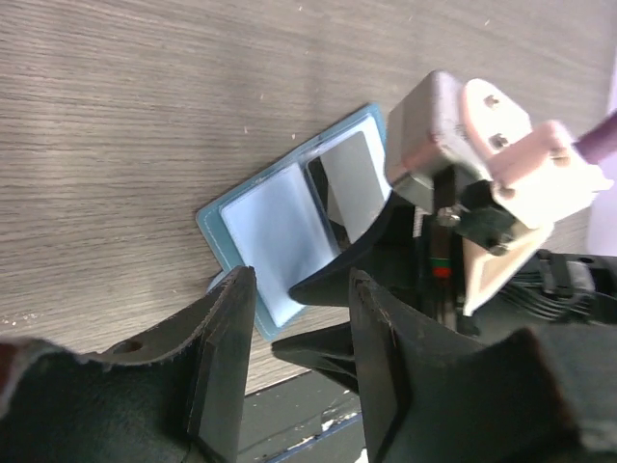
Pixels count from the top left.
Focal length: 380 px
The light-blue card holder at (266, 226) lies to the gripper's left.
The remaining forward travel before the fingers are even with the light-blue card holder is 7 cm.
